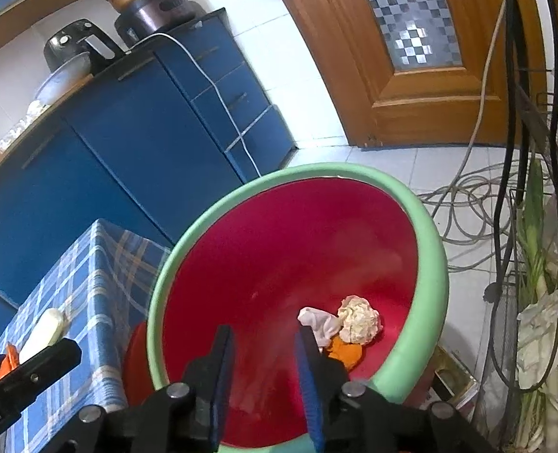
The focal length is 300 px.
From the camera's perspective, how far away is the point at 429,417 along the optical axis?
0.06 meters

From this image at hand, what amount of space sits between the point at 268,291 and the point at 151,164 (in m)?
0.69

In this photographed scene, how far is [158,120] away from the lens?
854 mm

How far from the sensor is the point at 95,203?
2.336 ft

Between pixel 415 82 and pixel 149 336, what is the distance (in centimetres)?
106.0

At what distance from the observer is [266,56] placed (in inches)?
43.31

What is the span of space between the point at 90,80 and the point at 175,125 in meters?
0.34

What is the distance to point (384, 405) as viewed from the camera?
0.07 metres

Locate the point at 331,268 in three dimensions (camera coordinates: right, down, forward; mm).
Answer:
(65, 50, 355)

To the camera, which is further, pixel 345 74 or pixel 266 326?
pixel 345 74

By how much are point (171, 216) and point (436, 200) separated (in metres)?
0.87

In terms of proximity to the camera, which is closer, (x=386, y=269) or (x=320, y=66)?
(x=386, y=269)

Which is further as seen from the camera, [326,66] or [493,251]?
[326,66]

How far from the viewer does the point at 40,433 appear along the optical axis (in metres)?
0.15

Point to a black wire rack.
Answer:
(557,277)

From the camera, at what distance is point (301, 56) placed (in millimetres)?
1047

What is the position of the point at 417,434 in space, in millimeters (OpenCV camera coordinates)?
(39, 55, 59)

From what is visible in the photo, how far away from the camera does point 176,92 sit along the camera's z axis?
2.929 feet
